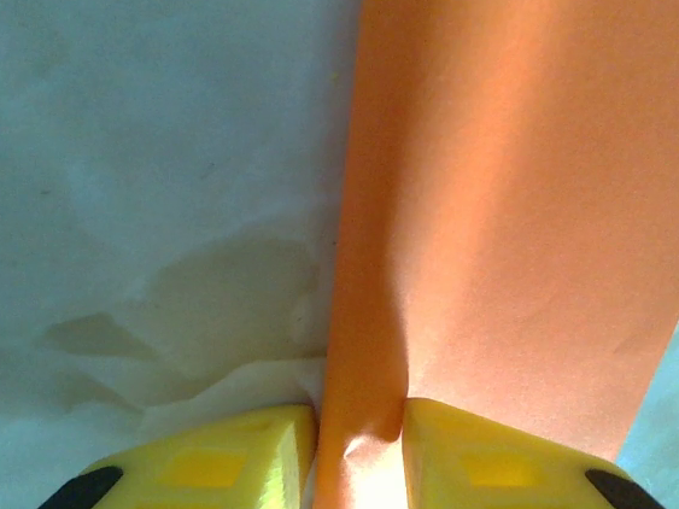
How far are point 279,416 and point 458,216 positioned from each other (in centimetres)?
4.5

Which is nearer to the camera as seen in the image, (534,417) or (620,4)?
(620,4)

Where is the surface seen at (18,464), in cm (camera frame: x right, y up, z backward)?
(-5.1, -3.3, -7.6)

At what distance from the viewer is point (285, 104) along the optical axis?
0.064 m

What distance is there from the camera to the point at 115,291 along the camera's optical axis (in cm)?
6.8

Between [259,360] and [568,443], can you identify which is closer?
[259,360]

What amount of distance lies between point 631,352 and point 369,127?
9.4 centimetres

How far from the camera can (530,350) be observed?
0.337 feet

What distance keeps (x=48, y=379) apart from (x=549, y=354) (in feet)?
0.318

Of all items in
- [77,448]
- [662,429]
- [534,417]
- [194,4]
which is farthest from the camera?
[662,429]

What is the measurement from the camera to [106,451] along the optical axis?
0.263ft

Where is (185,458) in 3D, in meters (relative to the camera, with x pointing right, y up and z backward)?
(-0.023, -0.030, -0.071)

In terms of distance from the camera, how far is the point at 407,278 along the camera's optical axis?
0.081 m

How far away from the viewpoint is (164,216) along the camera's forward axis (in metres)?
0.065

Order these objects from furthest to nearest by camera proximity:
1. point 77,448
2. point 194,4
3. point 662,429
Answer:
point 662,429, point 77,448, point 194,4

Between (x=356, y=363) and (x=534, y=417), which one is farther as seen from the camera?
(x=534, y=417)

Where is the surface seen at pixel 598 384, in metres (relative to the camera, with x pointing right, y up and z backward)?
(0.065, -0.033, -0.118)

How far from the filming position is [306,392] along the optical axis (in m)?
0.088

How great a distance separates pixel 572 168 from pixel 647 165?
0.061 feet

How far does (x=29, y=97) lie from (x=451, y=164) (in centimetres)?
5.7

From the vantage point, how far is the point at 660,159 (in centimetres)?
9.0

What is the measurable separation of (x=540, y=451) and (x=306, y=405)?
0.041 metres

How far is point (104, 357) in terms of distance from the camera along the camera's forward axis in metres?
0.072
